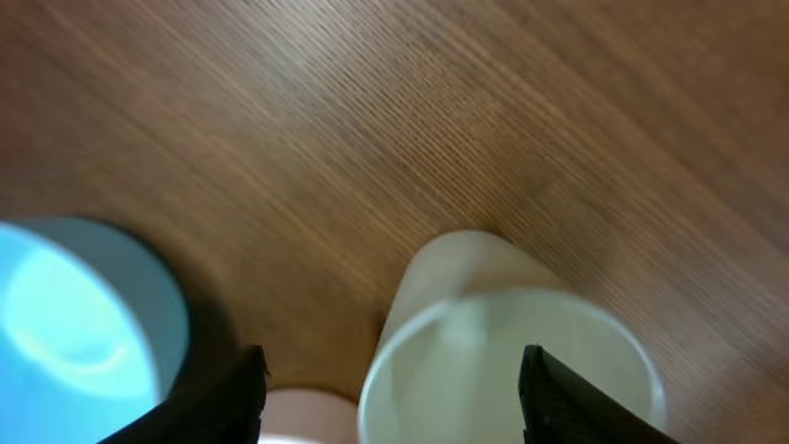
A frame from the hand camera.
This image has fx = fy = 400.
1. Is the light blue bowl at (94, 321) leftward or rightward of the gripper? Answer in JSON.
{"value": "left"}
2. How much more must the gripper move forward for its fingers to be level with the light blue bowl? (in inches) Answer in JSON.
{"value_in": 3.3}
